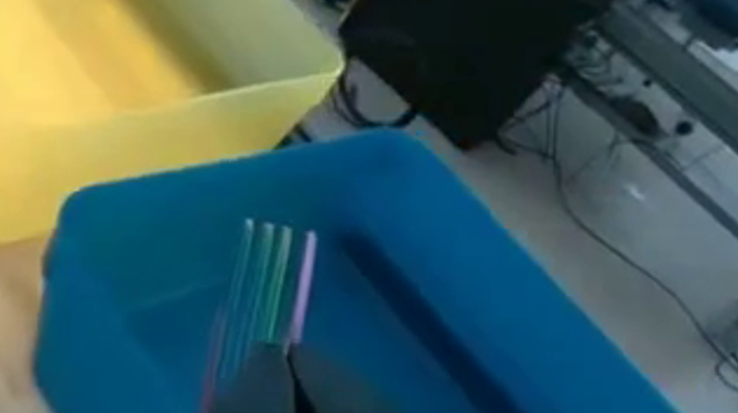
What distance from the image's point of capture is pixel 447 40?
2321 millimetres

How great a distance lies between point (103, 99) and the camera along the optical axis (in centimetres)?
34.4

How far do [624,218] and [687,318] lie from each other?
403mm

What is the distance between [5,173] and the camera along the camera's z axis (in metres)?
0.22

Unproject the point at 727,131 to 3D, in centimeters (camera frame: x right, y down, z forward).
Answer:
(93.6, -19.5, 224.8)

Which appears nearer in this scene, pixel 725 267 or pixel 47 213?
pixel 47 213

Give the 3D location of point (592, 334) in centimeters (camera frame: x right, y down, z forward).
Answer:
(8.3, 5.0, 30.9)

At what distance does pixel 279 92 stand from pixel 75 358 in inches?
5.82

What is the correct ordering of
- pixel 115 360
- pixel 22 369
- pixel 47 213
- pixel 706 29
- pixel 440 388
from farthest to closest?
pixel 706 29 → pixel 440 388 → pixel 47 213 → pixel 22 369 → pixel 115 360

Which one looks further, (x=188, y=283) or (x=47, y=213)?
(x=188, y=283)

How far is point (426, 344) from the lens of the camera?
343 millimetres

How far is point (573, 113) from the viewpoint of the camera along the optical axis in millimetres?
3015

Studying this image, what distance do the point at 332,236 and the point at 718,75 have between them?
2142 mm

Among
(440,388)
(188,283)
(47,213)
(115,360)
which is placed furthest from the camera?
(440,388)

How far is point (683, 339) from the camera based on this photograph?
2.43m

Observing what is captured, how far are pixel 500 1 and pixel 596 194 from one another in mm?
876

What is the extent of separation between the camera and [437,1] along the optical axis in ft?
7.51

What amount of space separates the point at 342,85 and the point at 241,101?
6.560 ft

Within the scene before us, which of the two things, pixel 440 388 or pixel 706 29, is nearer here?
pixel 440 388

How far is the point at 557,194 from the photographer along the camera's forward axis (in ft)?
8.60

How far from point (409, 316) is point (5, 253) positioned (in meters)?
0.18

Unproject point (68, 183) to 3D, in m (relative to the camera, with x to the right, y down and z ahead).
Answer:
(-0.103, -0.008, 0.248)

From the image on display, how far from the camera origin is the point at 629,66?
2525 millimetres
